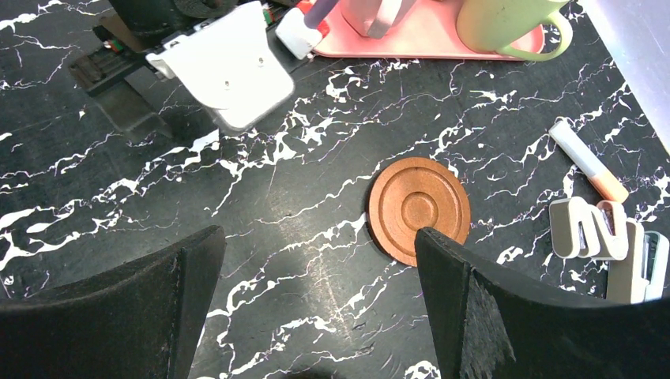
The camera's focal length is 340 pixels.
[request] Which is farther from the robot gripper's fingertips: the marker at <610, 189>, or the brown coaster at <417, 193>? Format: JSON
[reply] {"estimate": "marker"}
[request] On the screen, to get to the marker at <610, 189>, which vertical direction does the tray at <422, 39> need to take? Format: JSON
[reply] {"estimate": "down"}
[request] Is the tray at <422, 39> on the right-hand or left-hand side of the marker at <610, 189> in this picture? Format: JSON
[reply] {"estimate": "left"}
